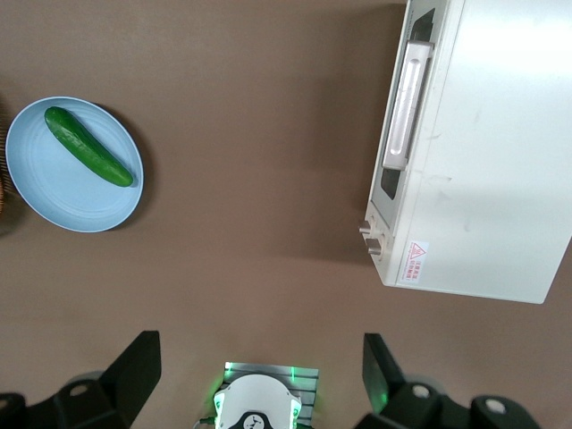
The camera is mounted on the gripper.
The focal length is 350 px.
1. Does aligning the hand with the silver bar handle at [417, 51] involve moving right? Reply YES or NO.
YES
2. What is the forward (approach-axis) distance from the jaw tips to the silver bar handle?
22.2 cm
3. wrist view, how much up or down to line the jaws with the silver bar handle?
19.4 cm up
